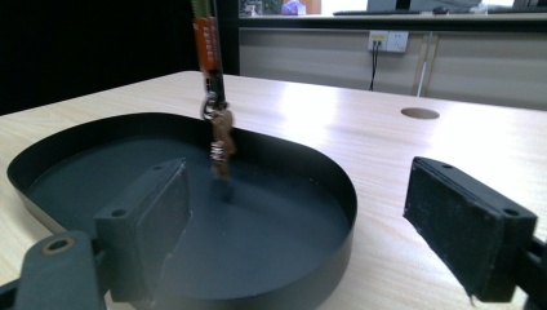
Q1. Which has the larger depth value, the spot at pixel 39,61 or the spot at pixel 241,69?
A1. spot at pixel 241,69

Q2. Give me the range from the camera to the spot at pixel 70,27. [inches]
A2. 30.0

Q3. How far apart, point to point, are the spot at pixel 241,69 and the spot at pixel 70,27? [inches]
A3. 44.4

Q4. What's the depth of the spot at pixel 499,45 in this frame? [inches]
A4. 41.9

Q5. So how far away from us is the spot at pixel 501,35 in this picture? [inches]
A5. 41.4

Q6. Does the camera see the spot at pixel 528,124 from a shorter distance than the spot at pixel 307,208? Yes or no?
A6. No

Q7. distance the spot at pixel 39,61 and the spot at pixel 307,208
[inches]
A7. 34.2

